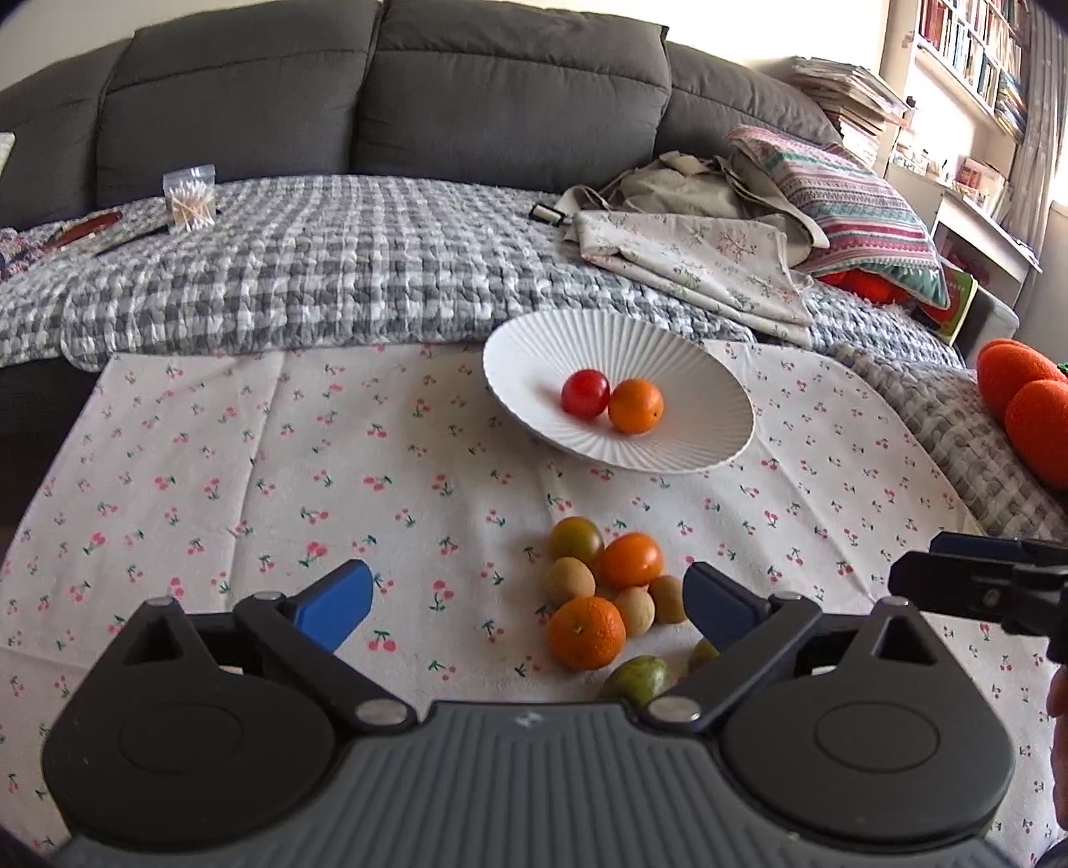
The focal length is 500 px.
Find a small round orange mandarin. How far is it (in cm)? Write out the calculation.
Location: (636, 406)
Endpoints: (608, 406), (664, 406)
Apparent span = 664 − 608 = 56 px
Physical span ≈ 4.3 cm
Distance = focal length × physical span / apparent span = 500 × 4.3 / 56 = 38.4 cm
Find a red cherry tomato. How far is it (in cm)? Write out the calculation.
Location: (585, 394)
Endpoints: (575, 417), (596, 370)
Apparent span = √((596 − 575)² + (417 − 370)²) = 51 px
Physical span ≈ 3.9 cm
Distance = focal length × physical span / apparent span = 500 × 3.9 / 51 = 38.2 cm
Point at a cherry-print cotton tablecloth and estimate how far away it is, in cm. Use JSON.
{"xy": [268, 481], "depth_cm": 29.2}
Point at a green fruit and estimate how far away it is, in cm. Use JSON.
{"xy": [636, 675], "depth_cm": 20.8}
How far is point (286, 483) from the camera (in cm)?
29.4
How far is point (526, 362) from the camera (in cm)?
39.5
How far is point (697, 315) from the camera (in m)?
0.510
